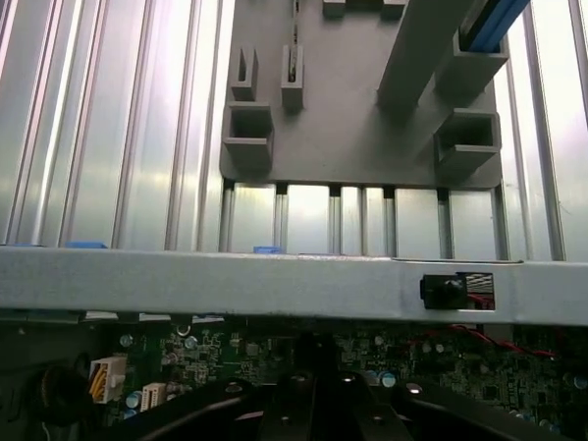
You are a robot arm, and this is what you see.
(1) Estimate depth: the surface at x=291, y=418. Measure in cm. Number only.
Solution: 8.7
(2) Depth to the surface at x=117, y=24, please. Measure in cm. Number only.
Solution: 32.6
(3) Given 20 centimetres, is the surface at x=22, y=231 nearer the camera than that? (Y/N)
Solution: N.
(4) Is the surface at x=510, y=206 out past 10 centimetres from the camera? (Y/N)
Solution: Y.
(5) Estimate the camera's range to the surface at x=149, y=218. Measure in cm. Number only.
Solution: 28.3
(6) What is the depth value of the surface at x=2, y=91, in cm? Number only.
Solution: 31.3
